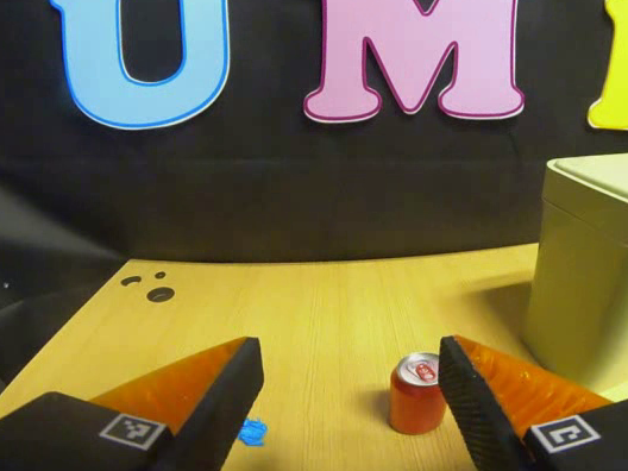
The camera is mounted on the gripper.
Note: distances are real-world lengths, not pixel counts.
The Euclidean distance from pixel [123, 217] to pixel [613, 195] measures 755 millimeters.
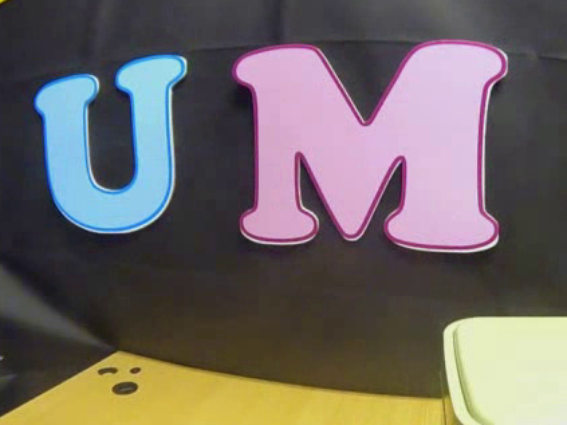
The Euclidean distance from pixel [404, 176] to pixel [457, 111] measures 115 millimeters.
